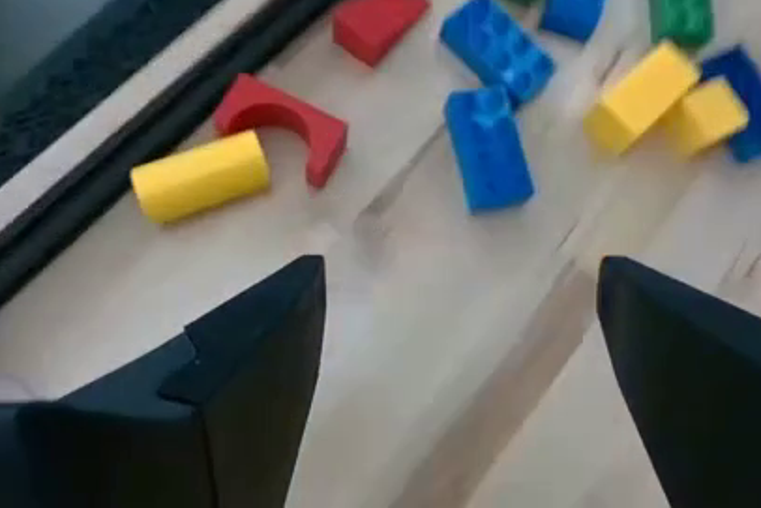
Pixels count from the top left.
Suppose the blocks is pushed on its right side, camera view. Does it slide toward the red arch?
Answer:
Yes.
Moving from the red arch to the blocks, does the horizontal pixel coordinate increase?
Answer:
Yes.
If this image loads line by line from the top down, which of the yellow cylinder at <199, 175> or the blocks appears on screen first?
Answer:
The blocks.
Scanning sideways across the image, starting from which edge, left or right, would the yellow cylinder at <199, 175> turn up sooner?
Answer:
Left.
